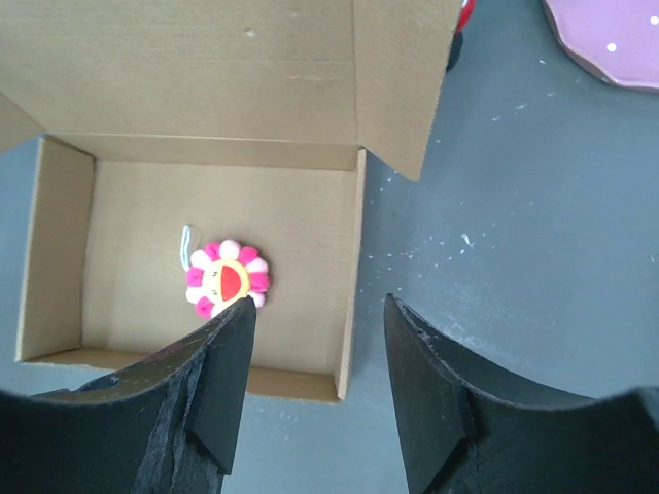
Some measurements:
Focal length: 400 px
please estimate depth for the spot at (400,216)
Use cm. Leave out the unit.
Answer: 35
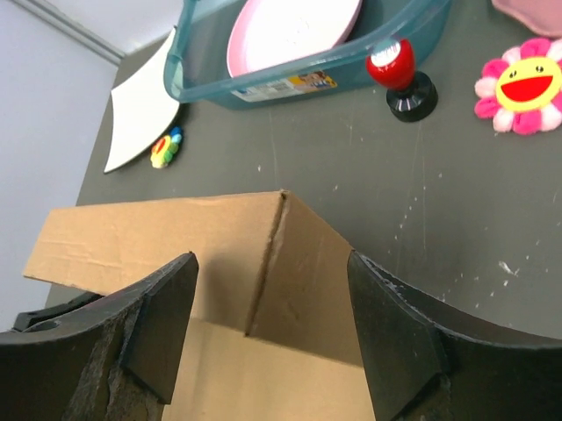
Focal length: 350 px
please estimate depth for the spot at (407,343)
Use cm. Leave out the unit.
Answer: 8
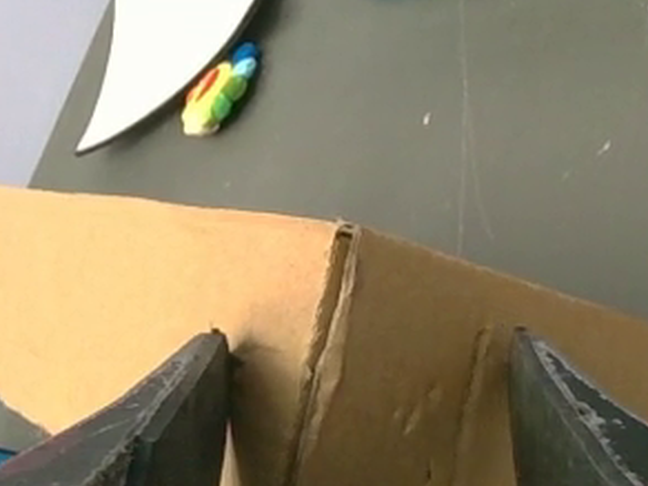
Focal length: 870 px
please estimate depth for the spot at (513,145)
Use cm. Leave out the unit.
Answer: 38
